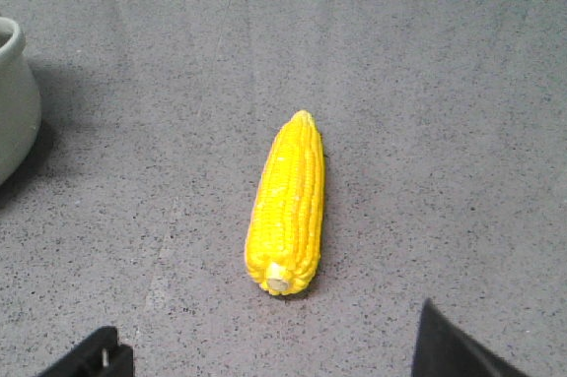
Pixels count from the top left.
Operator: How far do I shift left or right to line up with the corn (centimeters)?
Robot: The off-center distance of the corn from the gripper centerline is 1.1 cm right.
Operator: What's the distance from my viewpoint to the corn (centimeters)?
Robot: The camera sees the corn at a depth of 31.4 cm.
